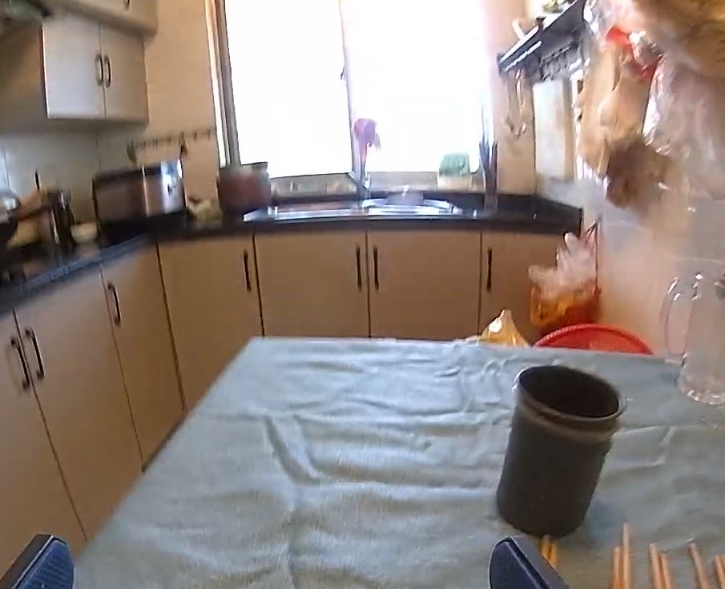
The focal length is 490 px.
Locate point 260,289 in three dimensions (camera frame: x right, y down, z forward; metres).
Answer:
(-0.340, -0.019, 1.644)

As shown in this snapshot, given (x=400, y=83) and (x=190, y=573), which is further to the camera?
(x=400, y=83)

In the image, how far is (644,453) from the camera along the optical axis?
0.41 m

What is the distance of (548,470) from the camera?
0.30 metres

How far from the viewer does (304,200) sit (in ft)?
6.78

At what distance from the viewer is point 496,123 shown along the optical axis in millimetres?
1936

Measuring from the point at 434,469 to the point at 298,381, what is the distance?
220 mm

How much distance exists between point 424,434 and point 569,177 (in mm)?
1404

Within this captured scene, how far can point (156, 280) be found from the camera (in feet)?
5.28

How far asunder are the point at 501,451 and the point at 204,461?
0.27 meters

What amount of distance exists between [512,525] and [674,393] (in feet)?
1.21

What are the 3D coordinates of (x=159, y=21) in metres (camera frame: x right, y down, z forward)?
(-0.847, -1.319, 1.900)

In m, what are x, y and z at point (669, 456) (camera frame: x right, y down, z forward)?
(0.312, 0.138, 0.403)

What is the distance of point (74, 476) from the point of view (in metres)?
1.07

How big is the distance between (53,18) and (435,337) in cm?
160.6

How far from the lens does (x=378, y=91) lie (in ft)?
6.76

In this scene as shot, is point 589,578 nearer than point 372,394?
Yes

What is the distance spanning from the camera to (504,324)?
0.98m

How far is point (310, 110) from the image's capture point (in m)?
2.11

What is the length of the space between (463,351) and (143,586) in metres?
0.49

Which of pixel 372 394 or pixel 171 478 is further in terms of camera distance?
pixel 372 394

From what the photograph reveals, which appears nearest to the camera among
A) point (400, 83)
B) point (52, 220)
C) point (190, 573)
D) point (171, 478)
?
point (190, 573)

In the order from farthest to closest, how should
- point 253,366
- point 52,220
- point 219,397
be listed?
point 52,220
point 253,366
point 219,397
